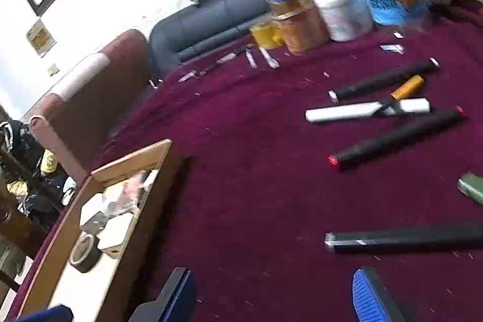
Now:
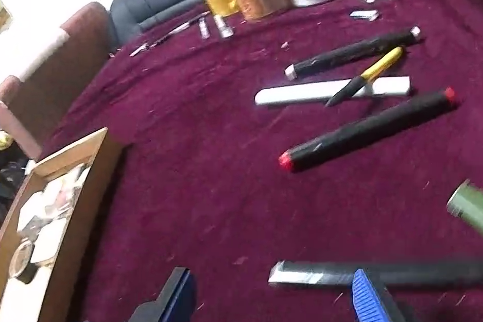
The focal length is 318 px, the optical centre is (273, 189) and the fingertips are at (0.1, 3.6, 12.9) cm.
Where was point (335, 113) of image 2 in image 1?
[371, 126]
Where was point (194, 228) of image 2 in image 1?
[256, 219]
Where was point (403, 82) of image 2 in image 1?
[424, 102]
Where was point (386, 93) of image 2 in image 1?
[411, 111]
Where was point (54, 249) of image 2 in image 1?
[121, 237]
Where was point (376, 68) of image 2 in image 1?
[403, 91]
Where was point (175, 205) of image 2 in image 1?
[238, 203]
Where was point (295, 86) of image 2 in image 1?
[338, 107]
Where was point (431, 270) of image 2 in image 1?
[443, 234]
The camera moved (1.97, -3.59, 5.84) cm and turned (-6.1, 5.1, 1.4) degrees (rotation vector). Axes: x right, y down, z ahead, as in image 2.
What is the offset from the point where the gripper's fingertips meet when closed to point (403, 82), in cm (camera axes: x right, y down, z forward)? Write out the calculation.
Same point in image 1: (424, 102)
Lens distortion: noticeable, but triangulation still works here
Corrected for the turn = (424, 102) rotated by (6.1, -5.1, -1.4) degrees = (393, 65)
Parallax in y = 65 - 82 = -17 px
Pixels from centre = 65 - 189 = -124 px
Depth = (focal length × move down - pixels from centre × move ahead) / parallax = (318 × (-3.59) - (-124) × 5.84) / (-17) = (-1141.62 - (-724.16)) / (-17) = -417.46 / (-17) = 24.6 cm
Right of the camera ≈ 11.2 cm
Down from the camera ≈ -9.2 cm
Offset = (right, down, depth) - fingertips = (11.2, -9.2, 24.6) - (0.1, 3.6, 12.9) = (11.1, -12.8, 11.7) cm
Would the fingertips close on that exact spot? no
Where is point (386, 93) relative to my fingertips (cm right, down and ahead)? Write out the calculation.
Same point in image 1: (411, 111)
Lens distortion: noticeable, but triangulation still works here
Corrected for the turn = (411, 111) rotated by (6.1, -5.1, -1.4) degrees = (380, 74)
Parallax in y = 74 - 93 = -19 px
Pixels from centre = 74 - 189 = -115 px
Depth = (focal length × move down - pixels from centre × move ahead) / parallax = (318 × (-3.59) - (-115) × 5.84) / (-19) = (-1141.62 - (-671.6)) / (-19) = -470.02 / (-19) = 24.7 cm
Right of the camera ≈ 9.4 cm
Down from the camera ≈ -8.1 cm
Offset = (right, down, depth) - fingertips = (9.4, -8.1, 24.7) - (0.1, 3.6, 12.9) = (9.3, -11.7, 11.8) cm
Would the fingertips close on that exact spot? no
